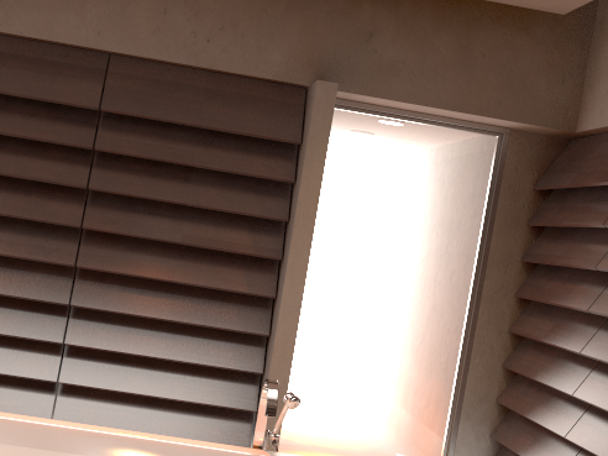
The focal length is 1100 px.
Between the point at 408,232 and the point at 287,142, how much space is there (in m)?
0.85

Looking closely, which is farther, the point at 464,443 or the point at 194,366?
the point at 464,443

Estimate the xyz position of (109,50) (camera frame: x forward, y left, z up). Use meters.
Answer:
(5.29, 0.94, 0.85)

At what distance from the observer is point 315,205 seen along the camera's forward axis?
5183mm

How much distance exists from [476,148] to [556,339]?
1172 mm

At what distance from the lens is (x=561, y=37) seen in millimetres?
5592

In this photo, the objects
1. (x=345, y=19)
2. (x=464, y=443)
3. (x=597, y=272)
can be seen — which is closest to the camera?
(x=597, y=272)

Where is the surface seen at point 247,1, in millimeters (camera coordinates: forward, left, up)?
(5379, 276, 1093)

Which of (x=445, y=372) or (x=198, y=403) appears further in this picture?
(x=445, y=372)

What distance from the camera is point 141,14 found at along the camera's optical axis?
5310 mm

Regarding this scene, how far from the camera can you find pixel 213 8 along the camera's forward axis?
536cm

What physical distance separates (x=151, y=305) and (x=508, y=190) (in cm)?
197

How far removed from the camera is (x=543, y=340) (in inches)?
209

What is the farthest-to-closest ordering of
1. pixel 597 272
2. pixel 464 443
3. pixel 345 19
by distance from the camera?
1. pixel 464 443
2. pixel 345 19
3. pixel 597 272

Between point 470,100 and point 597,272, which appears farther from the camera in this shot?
point 470,100

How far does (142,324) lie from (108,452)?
1.72m

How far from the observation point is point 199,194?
5.31 m

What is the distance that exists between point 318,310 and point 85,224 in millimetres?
1313

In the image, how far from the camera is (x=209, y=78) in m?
5.41

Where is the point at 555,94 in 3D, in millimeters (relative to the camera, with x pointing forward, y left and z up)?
(5590, -1248, 660)

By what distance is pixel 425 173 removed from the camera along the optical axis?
5799 millimetres

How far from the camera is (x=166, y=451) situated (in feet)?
12.1

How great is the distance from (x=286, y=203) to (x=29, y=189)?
1.25 metres
